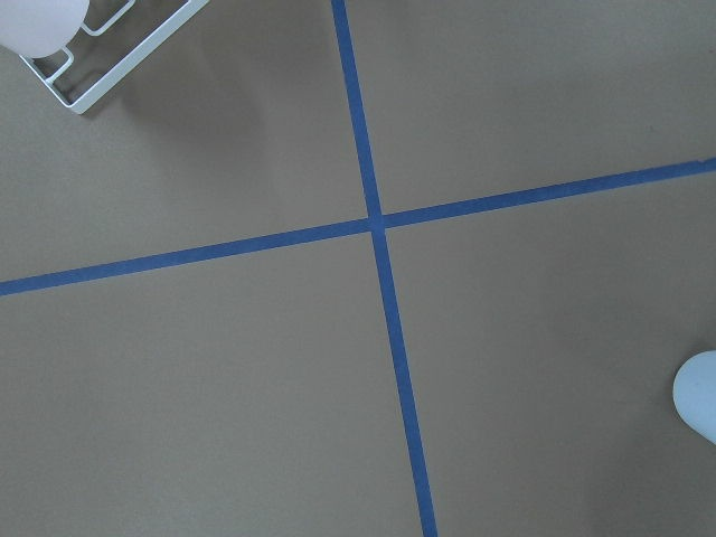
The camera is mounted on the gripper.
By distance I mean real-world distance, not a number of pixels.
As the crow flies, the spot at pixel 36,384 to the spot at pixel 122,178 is 16.5 cm.
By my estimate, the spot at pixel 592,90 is 37.3 cm from the camera.
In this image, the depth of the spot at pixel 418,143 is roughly 37.8 cm.
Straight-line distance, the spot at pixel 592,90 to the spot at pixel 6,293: 45.6 cm.
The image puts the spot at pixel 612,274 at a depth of 36.7 cm.
